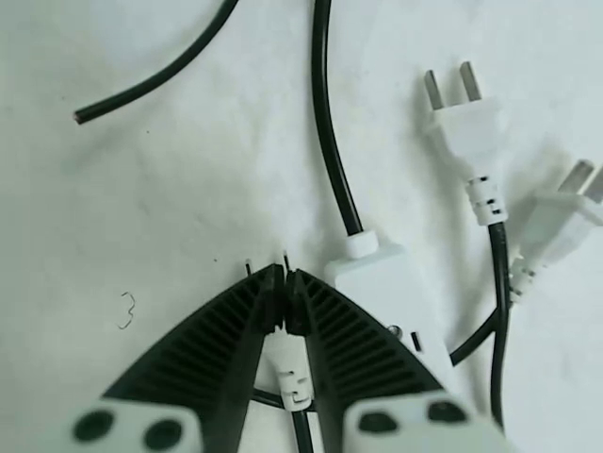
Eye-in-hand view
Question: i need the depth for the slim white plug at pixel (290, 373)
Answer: 15.1 centimetres

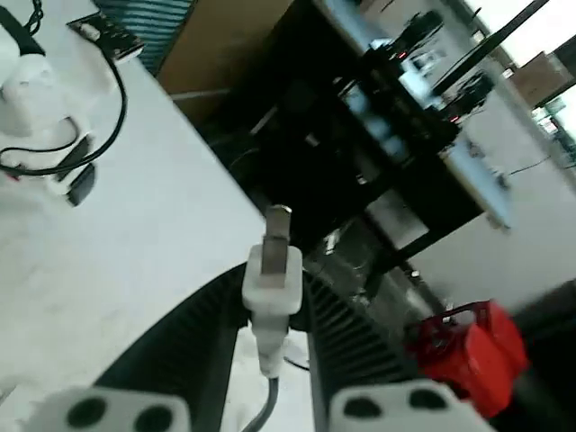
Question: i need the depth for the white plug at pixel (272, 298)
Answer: 10.7 centimetres

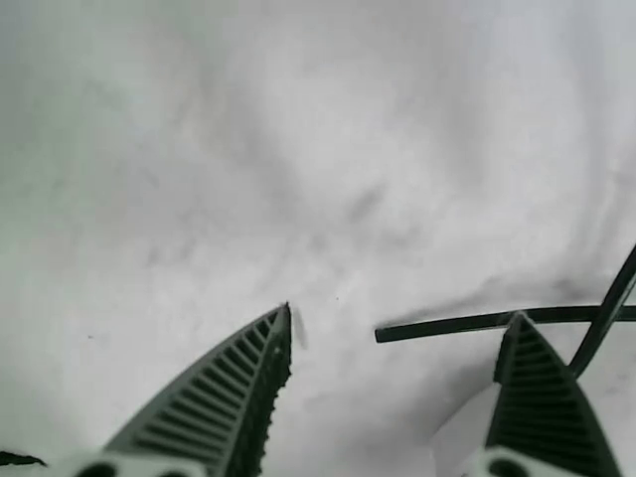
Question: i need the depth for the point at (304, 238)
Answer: 15.9 centimetres

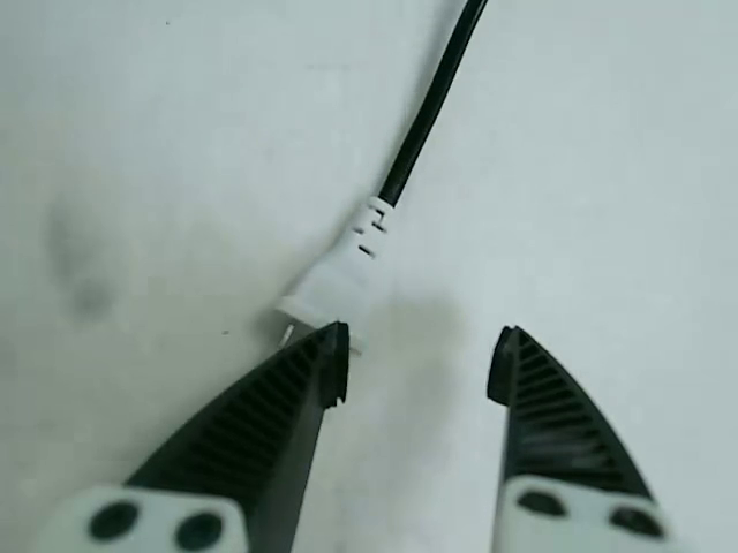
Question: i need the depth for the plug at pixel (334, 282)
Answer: 14.3 centimetres

